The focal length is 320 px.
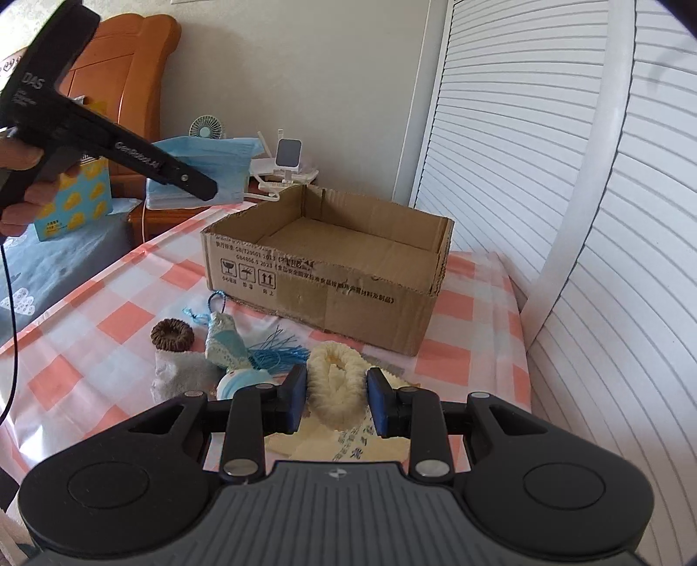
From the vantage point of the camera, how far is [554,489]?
1.70 inches

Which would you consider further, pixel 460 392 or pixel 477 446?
pixel 460 392

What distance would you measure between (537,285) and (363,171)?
2.702ft

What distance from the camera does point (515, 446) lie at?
59mm

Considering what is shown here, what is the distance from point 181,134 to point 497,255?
104.4 centimetres

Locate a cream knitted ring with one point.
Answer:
(335, 387)

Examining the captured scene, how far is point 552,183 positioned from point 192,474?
54.6cm

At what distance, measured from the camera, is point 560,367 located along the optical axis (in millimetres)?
335

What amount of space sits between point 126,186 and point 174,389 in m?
0.871

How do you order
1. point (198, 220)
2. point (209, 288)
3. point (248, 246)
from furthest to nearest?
1. point (198, 220)
2. point (209, 288)
3. point (248, 246)

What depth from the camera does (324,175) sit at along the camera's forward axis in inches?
42.42

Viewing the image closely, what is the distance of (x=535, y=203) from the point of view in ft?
1.476

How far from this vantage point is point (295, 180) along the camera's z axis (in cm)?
89.1

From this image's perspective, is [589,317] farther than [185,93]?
No

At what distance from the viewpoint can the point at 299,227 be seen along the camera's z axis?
1.704ft

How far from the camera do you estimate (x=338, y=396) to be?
12.0 centimetres

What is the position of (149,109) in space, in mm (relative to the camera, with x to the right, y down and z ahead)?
(-546, -549, 708)

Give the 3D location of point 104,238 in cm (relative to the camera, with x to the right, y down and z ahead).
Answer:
(-56.4, -14.6, 62.9)
